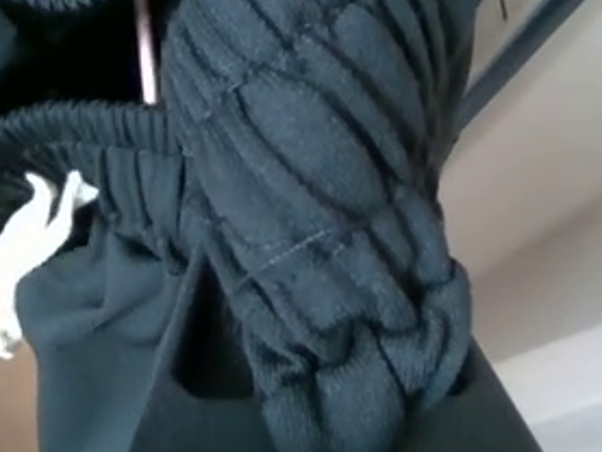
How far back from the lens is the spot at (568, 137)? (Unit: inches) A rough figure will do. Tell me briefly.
Estimated at 31in.
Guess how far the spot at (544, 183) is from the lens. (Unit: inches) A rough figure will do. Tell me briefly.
33in or so.
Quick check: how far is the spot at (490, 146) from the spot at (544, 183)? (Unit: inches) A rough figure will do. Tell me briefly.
Close to 3in.
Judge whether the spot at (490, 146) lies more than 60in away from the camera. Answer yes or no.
no
